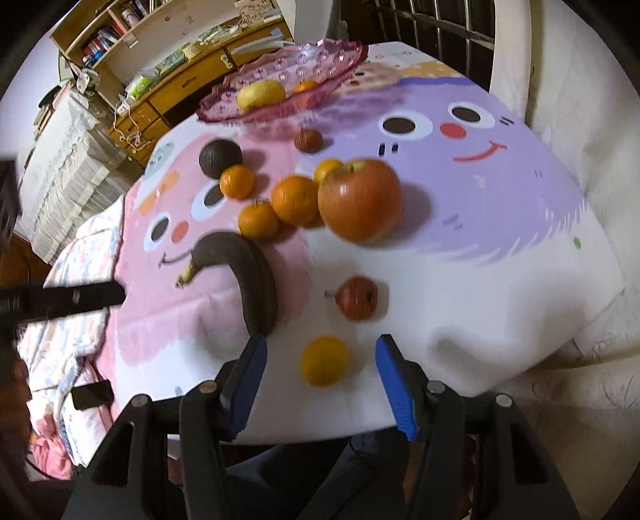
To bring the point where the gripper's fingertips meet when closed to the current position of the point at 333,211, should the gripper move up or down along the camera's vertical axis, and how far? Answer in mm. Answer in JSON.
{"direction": "up", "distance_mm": 82}

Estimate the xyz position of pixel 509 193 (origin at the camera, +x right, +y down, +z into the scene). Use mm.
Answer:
(184, -80, 178)

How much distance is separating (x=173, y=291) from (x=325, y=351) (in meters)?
0.204

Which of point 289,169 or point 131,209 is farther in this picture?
point 131,209

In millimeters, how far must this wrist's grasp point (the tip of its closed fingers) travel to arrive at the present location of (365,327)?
60

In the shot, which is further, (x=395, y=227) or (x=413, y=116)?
(x=413, y=116)

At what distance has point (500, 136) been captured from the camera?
7.89 inches

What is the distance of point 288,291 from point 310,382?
0.081 metres

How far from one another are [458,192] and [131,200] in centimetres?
90.7

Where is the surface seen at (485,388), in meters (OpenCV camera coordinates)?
(0.122, 0.084, 0.137)

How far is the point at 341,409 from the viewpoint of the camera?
0.163 meters

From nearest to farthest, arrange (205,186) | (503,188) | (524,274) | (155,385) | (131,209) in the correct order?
(524,274)
(503,188)
(155,385)
(205,186)
(131,209)

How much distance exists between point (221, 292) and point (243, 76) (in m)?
0.404

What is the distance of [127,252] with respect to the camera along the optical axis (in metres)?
0.323

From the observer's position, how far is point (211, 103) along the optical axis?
0.985 ft

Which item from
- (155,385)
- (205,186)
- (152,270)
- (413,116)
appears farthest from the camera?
(205,186)

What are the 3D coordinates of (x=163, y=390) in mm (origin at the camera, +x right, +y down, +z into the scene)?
(-177, 129, 211)

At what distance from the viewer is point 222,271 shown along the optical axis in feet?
0.779

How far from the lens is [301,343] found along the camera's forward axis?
189mm

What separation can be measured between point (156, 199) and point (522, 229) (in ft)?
1.685

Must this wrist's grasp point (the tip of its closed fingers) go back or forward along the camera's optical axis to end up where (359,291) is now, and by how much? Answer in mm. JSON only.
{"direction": "forward", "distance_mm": 38}

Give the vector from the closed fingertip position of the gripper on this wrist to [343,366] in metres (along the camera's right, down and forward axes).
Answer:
(0.014, 0.025, 0.028)

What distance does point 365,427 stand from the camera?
153 millimetres

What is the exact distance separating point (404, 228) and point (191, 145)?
16.65 inches

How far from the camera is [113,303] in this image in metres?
0.113

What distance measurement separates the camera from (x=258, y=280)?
0.195 metres

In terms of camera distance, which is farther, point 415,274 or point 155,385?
point 155,385
